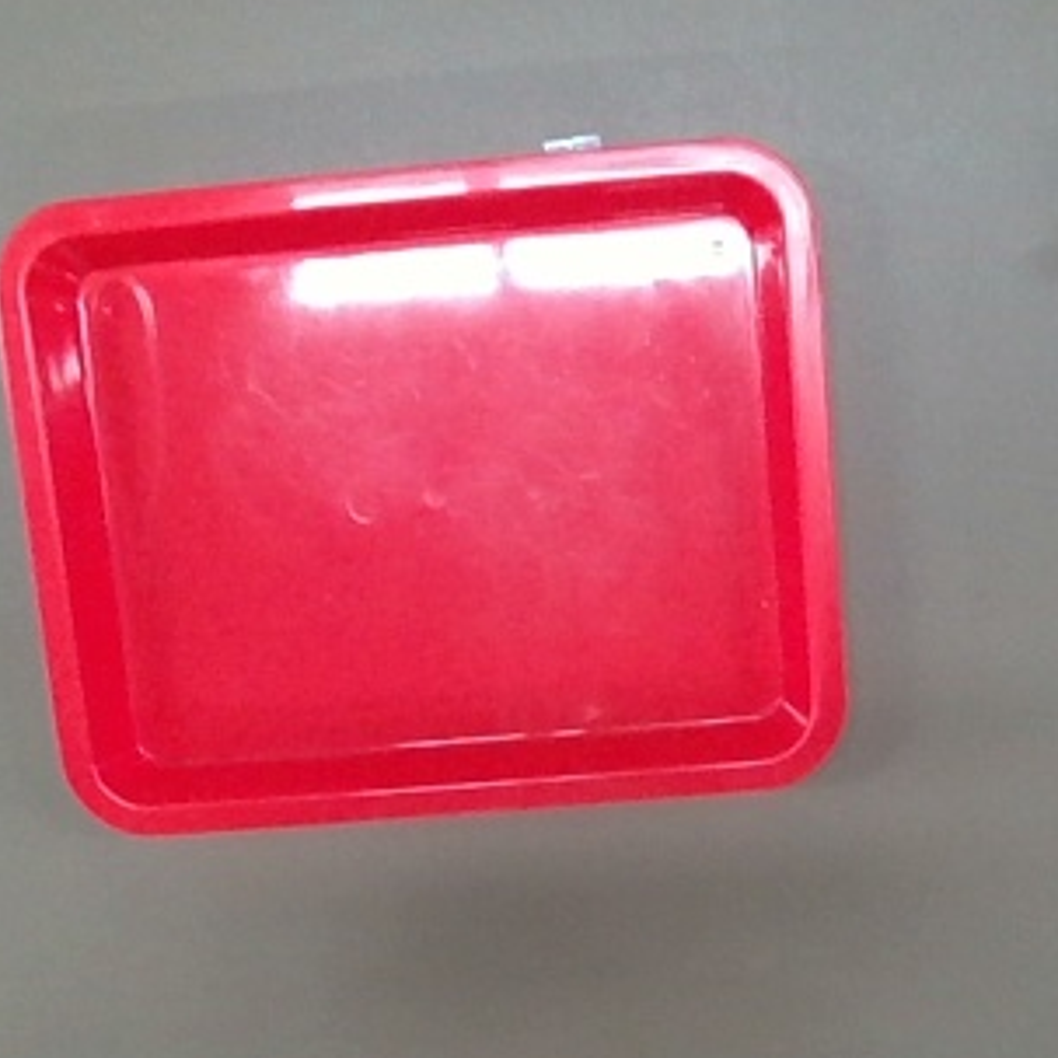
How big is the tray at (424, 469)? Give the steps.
True size ≈ 32.7 cm
Edge pixels: (28, 521), (828, 457)
Apparent size = √((828 − 28)² + (521 − 457)²) = 803 px
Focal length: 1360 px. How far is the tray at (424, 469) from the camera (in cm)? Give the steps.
Depth = focal length × true size / apparent size = 1360 × 32.7 / 803 = 55.4 cm
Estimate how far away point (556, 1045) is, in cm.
61.5
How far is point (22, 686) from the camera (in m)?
0.59
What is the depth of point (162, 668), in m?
0.59
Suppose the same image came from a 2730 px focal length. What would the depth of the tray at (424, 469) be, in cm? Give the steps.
Depth = focal length × true size / apparent size = 2730 × 32.7 / 803 = 111.2 cm
